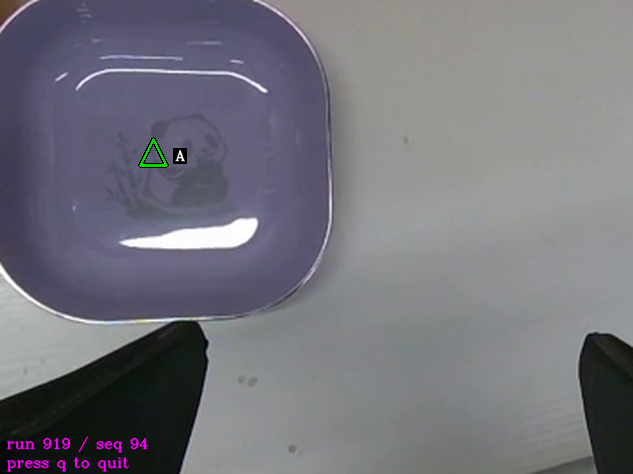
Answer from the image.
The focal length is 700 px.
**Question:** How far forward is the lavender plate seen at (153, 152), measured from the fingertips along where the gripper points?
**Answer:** approx. 166 millimeters

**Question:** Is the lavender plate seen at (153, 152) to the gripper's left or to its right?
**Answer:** left

